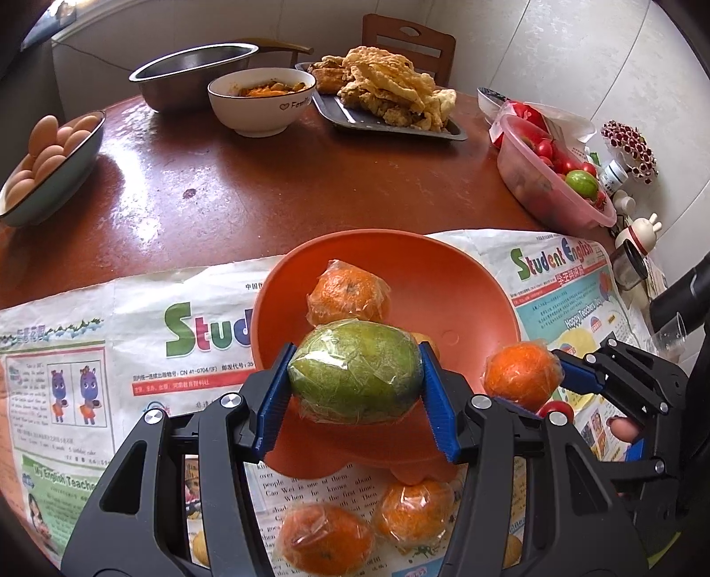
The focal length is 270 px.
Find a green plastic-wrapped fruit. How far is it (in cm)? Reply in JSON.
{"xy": [353, 371], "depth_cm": 8.9}
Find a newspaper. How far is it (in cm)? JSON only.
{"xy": [183, 323], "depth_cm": 13.1}
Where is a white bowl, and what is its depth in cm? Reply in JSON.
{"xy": [250, 117], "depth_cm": 20.5}
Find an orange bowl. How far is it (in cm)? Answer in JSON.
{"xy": [444, 297], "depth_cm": 17.6}
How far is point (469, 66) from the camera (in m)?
0.75
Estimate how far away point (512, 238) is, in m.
0.23
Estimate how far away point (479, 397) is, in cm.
7.6
